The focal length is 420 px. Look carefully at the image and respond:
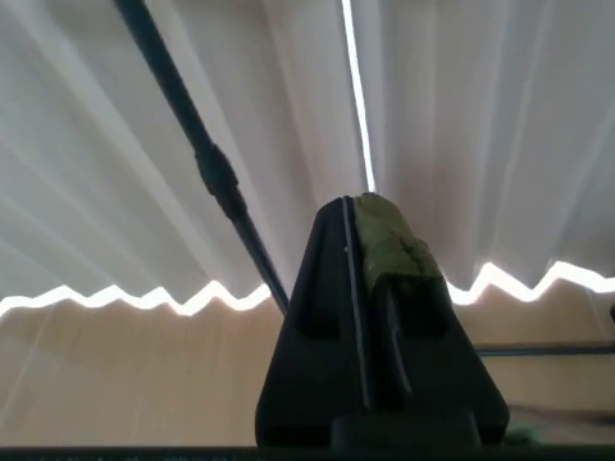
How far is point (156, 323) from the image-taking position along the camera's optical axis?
1.342m

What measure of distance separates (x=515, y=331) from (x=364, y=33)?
2.938 ft

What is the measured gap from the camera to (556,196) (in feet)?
2.879

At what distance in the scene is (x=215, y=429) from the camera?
112.6 centimetres

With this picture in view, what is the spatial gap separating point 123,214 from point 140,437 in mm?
628

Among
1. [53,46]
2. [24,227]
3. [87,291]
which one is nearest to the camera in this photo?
[53,46]

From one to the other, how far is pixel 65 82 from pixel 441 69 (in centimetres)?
62.5

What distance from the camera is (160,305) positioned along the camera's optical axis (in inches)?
54.06

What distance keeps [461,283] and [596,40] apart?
717 mm

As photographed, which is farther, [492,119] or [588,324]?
[588,324]

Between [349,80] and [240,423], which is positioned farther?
[240,423]

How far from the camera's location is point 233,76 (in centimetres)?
65.5

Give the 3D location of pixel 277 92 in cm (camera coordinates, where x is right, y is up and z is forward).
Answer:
(-5.0, 22.9, 69.0)

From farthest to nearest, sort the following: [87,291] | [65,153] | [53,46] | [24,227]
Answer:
[87,291] > [24,227] > [65,153] > [53,46]

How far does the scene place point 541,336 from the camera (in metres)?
1.089

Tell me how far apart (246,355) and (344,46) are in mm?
911

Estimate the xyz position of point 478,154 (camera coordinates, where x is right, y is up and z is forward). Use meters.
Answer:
(0.333, 0.149, 0.796)

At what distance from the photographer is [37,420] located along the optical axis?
1238mm

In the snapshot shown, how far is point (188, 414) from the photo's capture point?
1.163 metres

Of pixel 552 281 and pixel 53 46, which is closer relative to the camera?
pixel 53 46

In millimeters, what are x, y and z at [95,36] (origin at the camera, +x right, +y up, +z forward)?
(-322, 295, 637)

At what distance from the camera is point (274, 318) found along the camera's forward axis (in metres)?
1.270

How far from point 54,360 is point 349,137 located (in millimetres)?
1197
